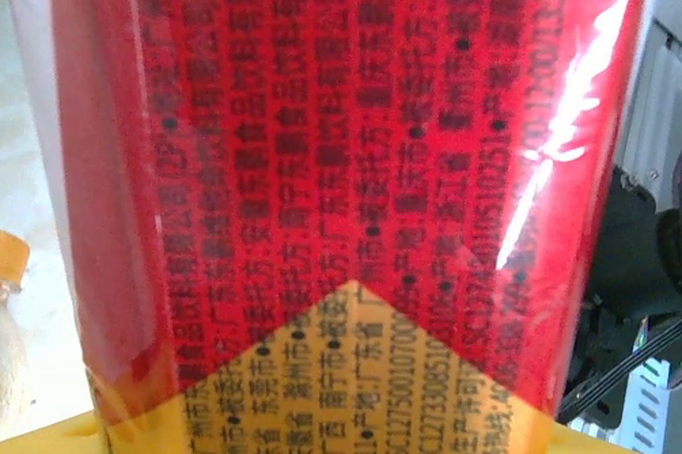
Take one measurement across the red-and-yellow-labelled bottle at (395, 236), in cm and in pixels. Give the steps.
True size ≈ 5.4 cm
Edges: (69, 236), (594, 236)
Size in the image = 594 − 69 = 525 px
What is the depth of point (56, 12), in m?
0.05
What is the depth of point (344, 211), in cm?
5.1
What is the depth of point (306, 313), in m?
0.05
